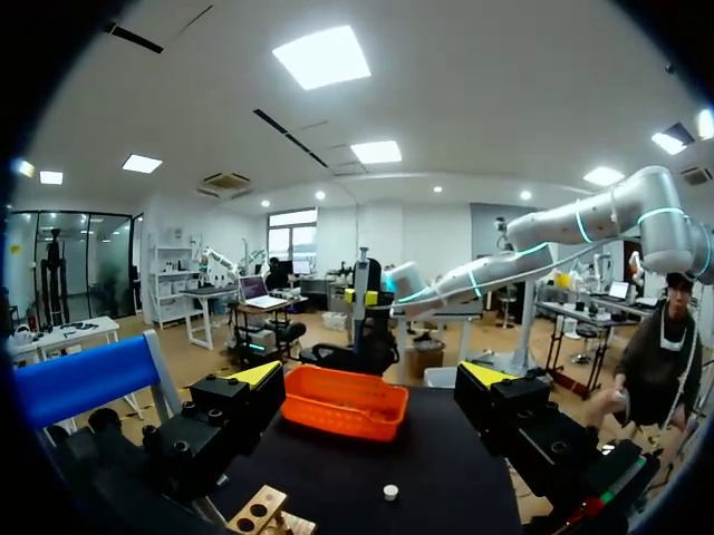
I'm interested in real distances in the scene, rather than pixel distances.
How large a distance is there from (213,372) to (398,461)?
2.383 meters

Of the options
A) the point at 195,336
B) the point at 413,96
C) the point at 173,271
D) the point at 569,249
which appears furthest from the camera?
the point at 569,249

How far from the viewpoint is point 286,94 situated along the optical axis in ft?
5.039

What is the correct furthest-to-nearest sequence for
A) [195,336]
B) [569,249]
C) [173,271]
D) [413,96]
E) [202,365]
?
[569,249] > [173,271] > [195,336] > [202,365] > [413,96]

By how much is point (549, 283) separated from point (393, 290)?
511.3cm

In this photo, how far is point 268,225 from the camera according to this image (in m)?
5.864

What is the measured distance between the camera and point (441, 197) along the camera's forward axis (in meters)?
4.715

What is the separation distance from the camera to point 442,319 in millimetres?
1657

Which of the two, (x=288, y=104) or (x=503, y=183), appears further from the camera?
(x=503, y=183)

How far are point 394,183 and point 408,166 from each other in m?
0.602

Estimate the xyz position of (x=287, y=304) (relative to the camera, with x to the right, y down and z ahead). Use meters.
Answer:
(-0.769, 0.246, 2.145)

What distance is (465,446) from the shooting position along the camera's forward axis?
0.369 m

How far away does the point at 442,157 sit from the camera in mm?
2997

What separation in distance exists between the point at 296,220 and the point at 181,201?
9.703ft

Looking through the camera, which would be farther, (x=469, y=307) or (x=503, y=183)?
(x=503, y=183)

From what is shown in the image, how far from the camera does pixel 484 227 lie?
15.952 ft

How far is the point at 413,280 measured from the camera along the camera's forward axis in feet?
2.278

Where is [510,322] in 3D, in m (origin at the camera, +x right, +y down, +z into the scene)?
(2.744, 0.850, 3.952)

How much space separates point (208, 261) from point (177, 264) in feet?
7.090

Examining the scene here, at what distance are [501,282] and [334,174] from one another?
3.770m

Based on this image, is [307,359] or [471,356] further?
[471,356]

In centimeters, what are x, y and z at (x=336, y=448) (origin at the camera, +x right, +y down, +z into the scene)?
(-6.5, 34.1, 38.4)

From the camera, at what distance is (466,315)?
165.9 centimetres
